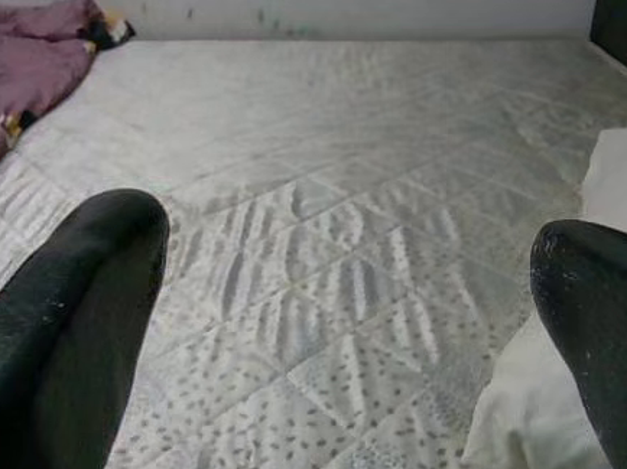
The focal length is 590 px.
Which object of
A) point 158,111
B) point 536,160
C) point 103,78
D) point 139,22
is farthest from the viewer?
point 139,22

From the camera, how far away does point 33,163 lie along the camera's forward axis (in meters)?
0.961

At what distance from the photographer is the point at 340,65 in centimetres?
134.3

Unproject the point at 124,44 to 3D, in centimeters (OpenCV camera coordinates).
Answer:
(-48.6, -49.1, 149.0)

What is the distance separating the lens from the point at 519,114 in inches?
43.62

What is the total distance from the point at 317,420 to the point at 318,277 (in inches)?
8.03

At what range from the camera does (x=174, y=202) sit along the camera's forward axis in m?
0.850

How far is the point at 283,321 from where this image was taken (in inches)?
25.52

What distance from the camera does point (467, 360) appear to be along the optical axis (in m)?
0.600

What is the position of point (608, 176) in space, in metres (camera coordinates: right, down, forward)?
(0.358, -0.070, 0.710)

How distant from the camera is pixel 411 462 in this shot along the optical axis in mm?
506

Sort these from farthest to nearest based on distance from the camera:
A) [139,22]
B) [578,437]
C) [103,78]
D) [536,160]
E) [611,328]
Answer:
[139,22]
[103,78]
[536,160]
[578,437]
[611,328]

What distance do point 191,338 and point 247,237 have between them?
18.8cm

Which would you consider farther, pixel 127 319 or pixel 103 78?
pixel 103 78

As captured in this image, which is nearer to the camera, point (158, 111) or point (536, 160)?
point (536, 160)

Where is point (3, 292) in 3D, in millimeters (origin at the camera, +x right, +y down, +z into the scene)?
(-36, 7, 69)

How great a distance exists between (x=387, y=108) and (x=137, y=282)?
1.084 meters

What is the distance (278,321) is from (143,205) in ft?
1.846

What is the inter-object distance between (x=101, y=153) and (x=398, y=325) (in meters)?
0.612

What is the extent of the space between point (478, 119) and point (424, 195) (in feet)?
1.023

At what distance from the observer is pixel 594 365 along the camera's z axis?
85 millimetres

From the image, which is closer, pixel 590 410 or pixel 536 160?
pixel 590 410

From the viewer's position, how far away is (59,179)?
91.3cm
